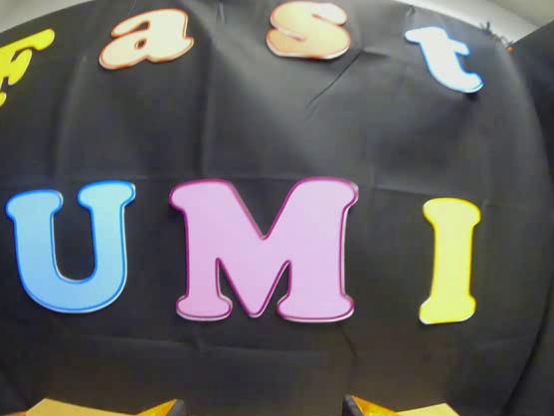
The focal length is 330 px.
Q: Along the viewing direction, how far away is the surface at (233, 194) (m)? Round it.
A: The distance between the lens and the surface at (233, 194) is 0.61 meters.
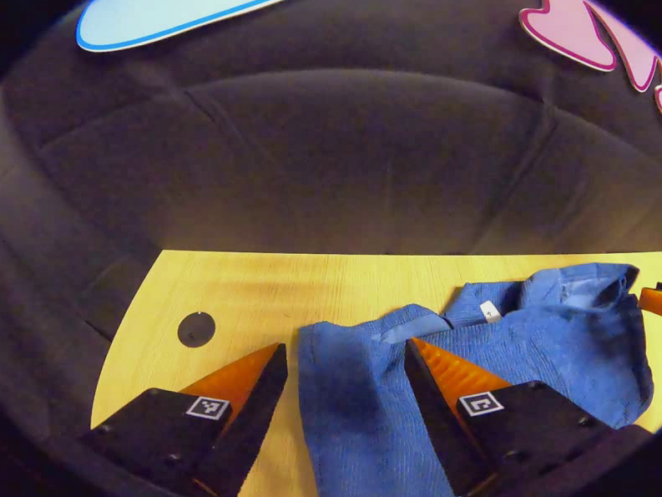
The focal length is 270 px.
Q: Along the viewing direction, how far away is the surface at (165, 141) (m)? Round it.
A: The distance between the lens and the surface at (165, 141) is 0.19 meters.
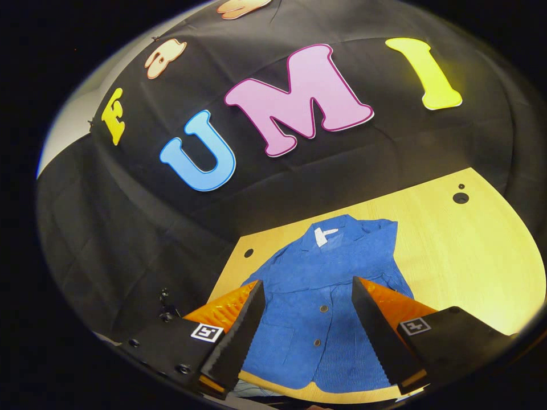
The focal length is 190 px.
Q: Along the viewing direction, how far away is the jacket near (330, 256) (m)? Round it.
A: The distance between the lens and the jacket near (330, 256) is 0.49 meters.
